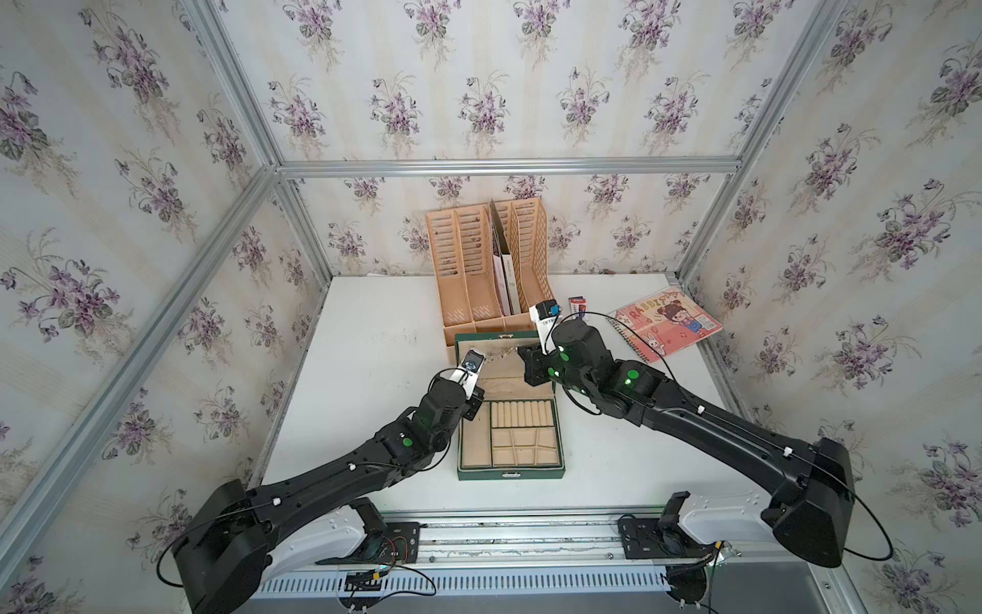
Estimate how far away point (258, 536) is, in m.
0.406
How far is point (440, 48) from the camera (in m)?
0.799
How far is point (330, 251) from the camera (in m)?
1.195
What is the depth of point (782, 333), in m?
0.888
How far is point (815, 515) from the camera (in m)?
0.390
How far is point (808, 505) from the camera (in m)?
0.389
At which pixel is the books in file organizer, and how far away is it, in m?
(507, 263), 0.868 m
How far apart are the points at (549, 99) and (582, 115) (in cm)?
9.3
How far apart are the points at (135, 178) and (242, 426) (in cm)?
54.2
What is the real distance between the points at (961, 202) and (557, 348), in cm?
64.4
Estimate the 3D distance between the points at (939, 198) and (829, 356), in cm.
32.7
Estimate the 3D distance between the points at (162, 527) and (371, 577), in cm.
37.0
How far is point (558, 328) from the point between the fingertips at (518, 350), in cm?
18.8
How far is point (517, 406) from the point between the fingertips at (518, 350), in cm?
19.4
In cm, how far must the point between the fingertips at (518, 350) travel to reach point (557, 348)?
19.8
